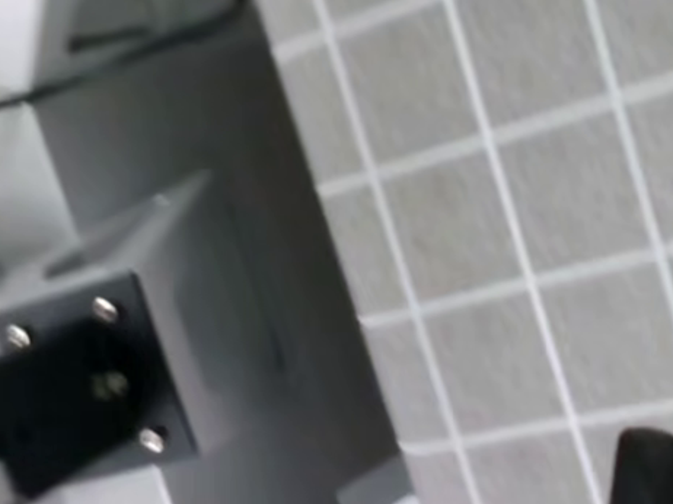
How far is the point at (83, 251) from where the picture was taken? A rough figure will do.
approx. 17 inches

Depth check: which is nearer the camera, the point at (117, 201) or the point at (552, 149)?
the point at (552, 149)

Depth to the point at (267, 459), please. A rough figure will do.
approx. 21 inches

Estimate the camera's range to the point at (370, 95). A rough figure will do.
approx. 11 inches

Which one's further back, the point at (31, 67) or the point at (229, 179)?
the point at (229, 179)

